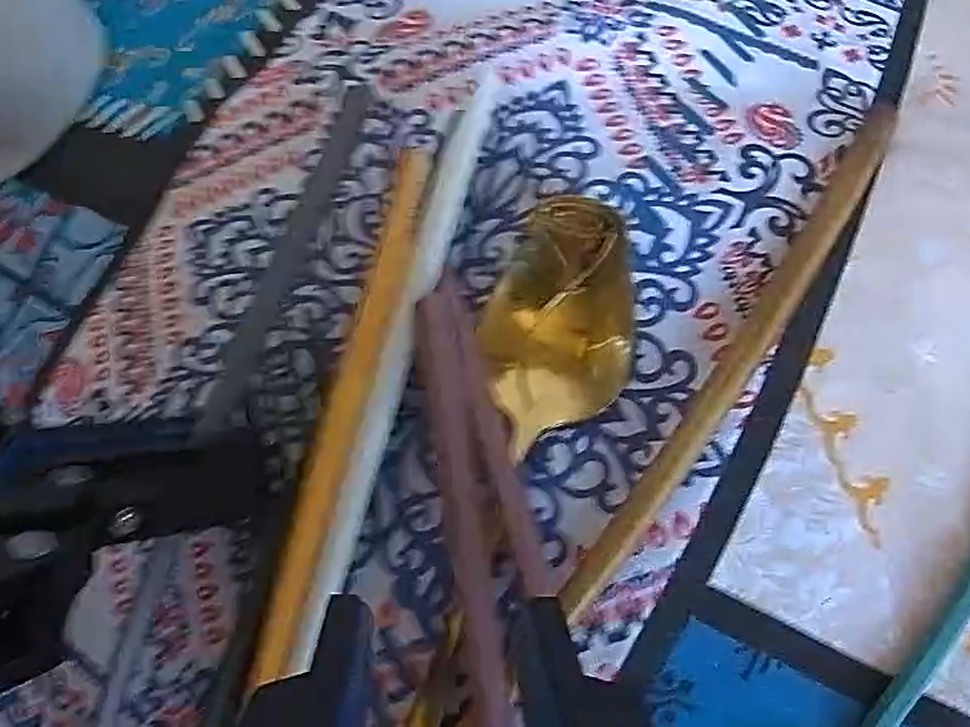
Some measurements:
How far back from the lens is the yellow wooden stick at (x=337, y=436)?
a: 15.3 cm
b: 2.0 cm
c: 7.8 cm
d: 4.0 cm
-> a
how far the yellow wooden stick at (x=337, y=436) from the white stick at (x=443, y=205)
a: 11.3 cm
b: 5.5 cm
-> b
